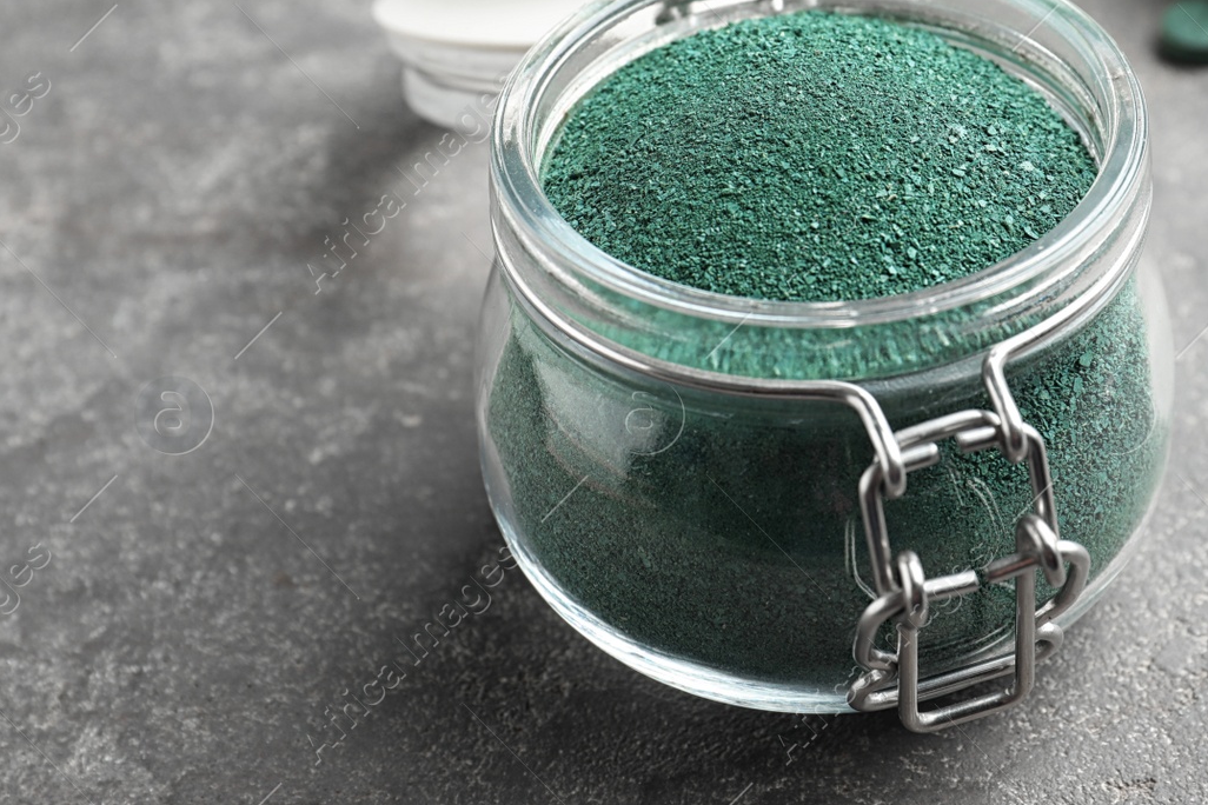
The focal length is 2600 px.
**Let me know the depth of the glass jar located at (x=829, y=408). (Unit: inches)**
Approximately 9.4 in.

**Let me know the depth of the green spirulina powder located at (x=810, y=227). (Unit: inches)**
Approximately 9.8 in.

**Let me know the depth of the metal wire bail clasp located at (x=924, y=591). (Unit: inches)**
Approximately 9.2 in.

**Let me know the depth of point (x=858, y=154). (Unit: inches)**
Approximately 10.0 in.

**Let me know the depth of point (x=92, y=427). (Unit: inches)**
Approximately 12.0 in.

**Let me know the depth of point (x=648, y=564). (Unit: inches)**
Approximately 9.8 in.

